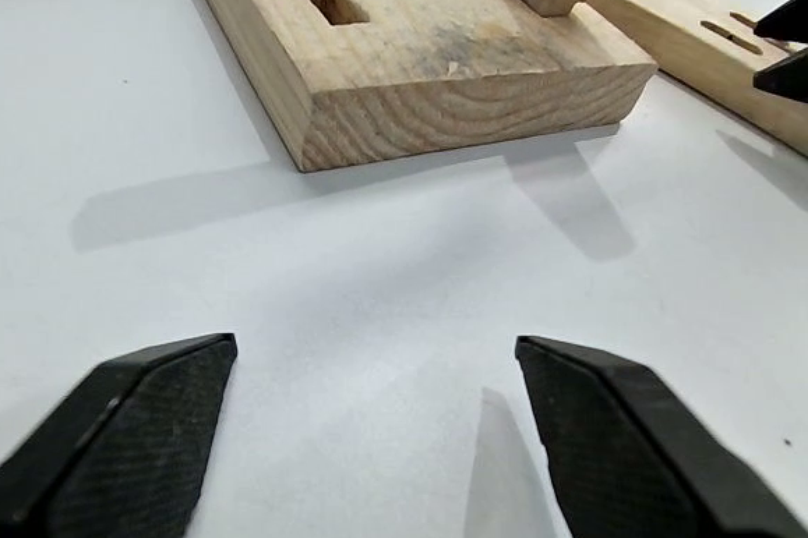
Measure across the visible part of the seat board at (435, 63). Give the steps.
True size ≈ 16.1 cm
Endpoints: (240, 63), (653, 63)
Size in pixels = 653 - 240 = 413 px
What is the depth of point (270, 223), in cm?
12.5
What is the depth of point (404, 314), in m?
0.117
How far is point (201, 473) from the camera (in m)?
0.085
